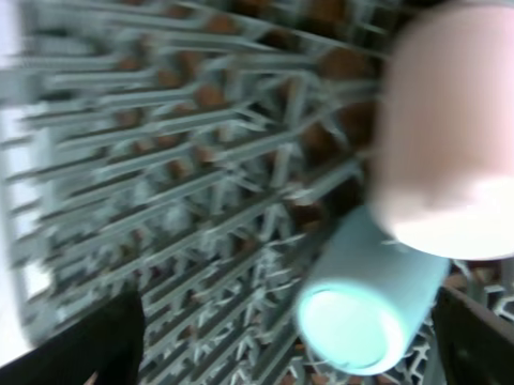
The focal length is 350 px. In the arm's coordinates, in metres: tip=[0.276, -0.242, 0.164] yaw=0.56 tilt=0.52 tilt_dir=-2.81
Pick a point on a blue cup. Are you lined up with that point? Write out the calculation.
Blue cup: at (365, 283)
Where the gripper would land: (411, 180)
Offset right in the picture ≈ 0.001 m
Offset up in the picture ≈ -0.027 m
Picture right, in the arm's axes = (cos(yaw), sin(yaw)) = (cos(0.56), sin(0.56)) = (0.847, 0.531)
Picture up, in the arm's axes = (-sin(yaw), cos(yaw)) = (-0.531, 0.847)
Move = offset right × picture right + offset up × picture up = 0.001 × (0.847, 0.531) + (-0.027) × (-0.531, 0.847) = (0.015, -0.022) m
Goal = tip + move = (0.276, -0.242) + (0.015, -0.022) = (0.291, -0.264) m
Length of the move = √(0.015² + (-0.022)²) = 0.027 m
Lined up (within 0.02 m)? 0.027 ≥ 0.02, so no
